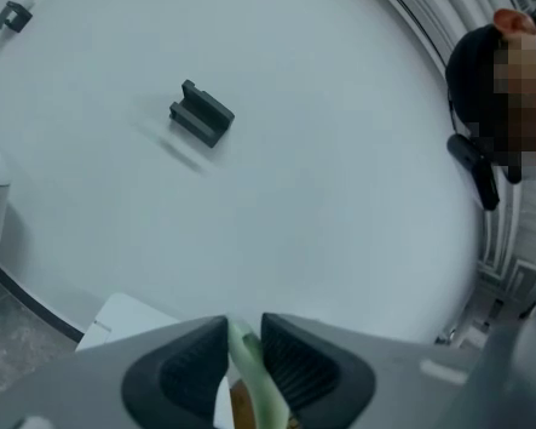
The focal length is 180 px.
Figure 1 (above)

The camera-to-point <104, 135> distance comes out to 416 mm.
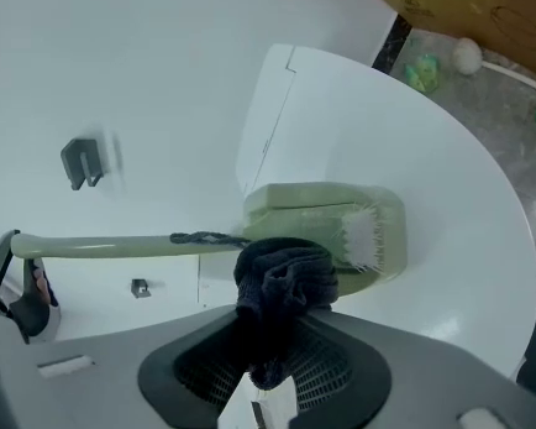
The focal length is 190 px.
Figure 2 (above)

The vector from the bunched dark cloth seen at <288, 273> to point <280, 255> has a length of 12 mm.
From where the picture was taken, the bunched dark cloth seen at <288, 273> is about 98 mm away.
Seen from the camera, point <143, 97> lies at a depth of 461 mm.
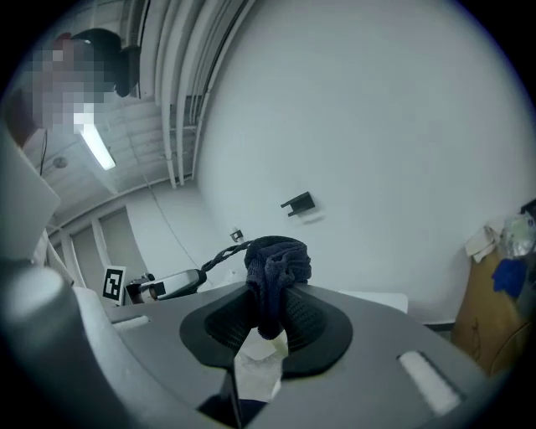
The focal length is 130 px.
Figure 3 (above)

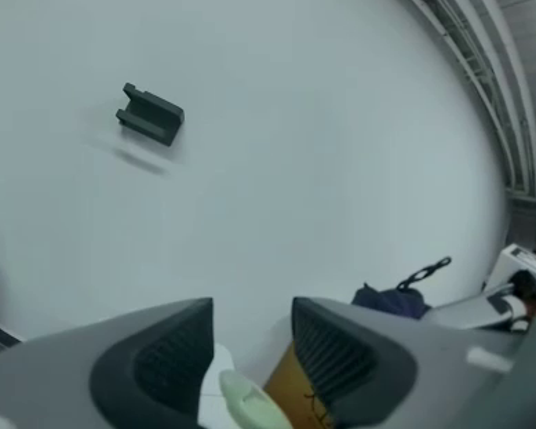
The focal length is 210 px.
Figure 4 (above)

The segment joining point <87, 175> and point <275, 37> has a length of 790 mm.
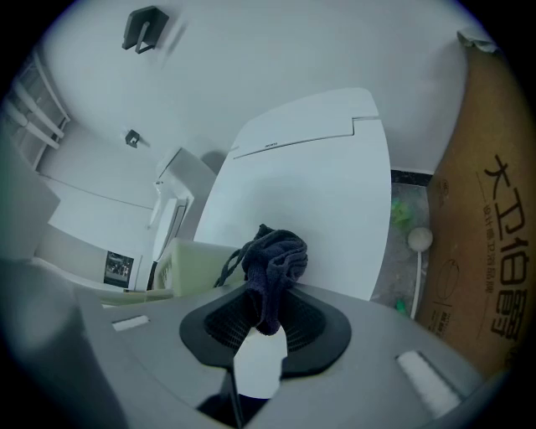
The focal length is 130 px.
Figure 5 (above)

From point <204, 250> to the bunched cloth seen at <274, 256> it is 74 mm.
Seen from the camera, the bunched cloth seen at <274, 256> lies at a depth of 100 mm.
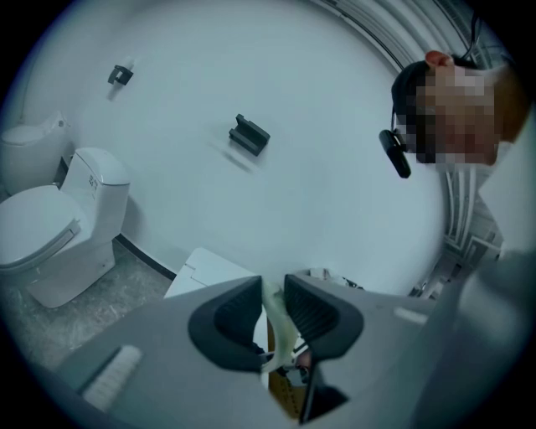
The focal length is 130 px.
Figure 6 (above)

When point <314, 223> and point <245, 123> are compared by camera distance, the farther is point <314, 223>.
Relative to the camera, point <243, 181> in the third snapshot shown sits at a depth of 1176 mm.
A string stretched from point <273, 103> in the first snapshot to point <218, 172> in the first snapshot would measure 312 mm.
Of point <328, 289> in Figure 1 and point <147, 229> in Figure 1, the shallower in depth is point <147, 229> in Figure 1.
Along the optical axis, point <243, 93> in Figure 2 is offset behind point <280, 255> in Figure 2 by 442 mm.
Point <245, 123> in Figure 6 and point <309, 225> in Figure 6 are 627 mm apart.
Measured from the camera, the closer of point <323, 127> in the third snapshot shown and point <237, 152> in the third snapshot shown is point <323, 127> in the third snapshot shown.
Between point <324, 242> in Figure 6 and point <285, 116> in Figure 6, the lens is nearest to point <285, 116> in Figure 6.
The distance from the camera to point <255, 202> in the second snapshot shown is 154 mm.
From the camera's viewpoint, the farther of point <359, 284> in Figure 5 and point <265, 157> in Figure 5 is point <265, 157> in Figure 5.
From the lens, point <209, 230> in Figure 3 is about 2522 mm away.
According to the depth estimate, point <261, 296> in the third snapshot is 90 mm from the camera.
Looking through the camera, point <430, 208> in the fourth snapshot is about 1119 mm away.
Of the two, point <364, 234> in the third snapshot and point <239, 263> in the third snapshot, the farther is point <239, 263> in the third snapshot.
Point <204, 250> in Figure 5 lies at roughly 122 mm from the camera.
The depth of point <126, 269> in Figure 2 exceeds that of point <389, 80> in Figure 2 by 976 mm.
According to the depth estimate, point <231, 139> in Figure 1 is 563 mm from the camera.
